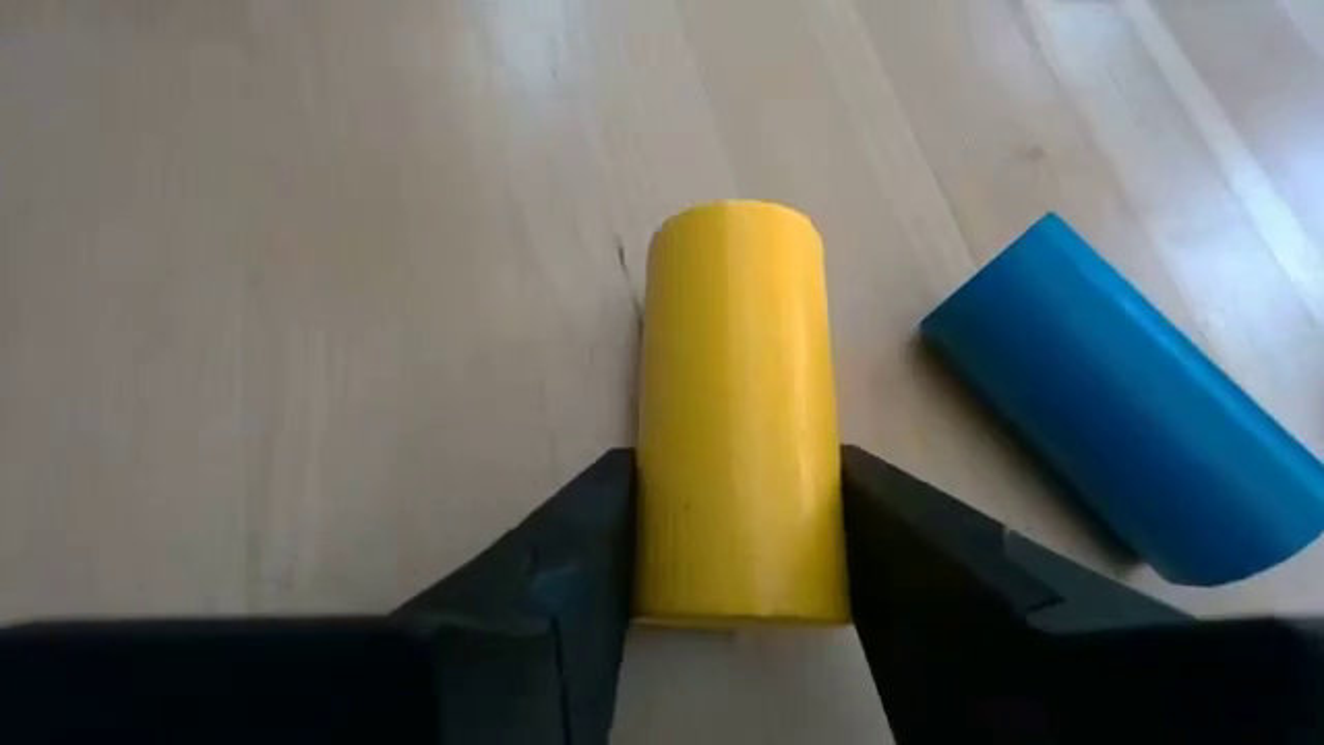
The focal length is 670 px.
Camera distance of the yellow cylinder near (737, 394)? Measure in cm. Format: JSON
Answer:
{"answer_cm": 9.1}
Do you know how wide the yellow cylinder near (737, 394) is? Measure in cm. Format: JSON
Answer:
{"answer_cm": 2.9}
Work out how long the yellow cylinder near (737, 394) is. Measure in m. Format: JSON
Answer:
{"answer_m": 0.060}
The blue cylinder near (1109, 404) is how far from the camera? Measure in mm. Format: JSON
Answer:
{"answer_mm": 102}
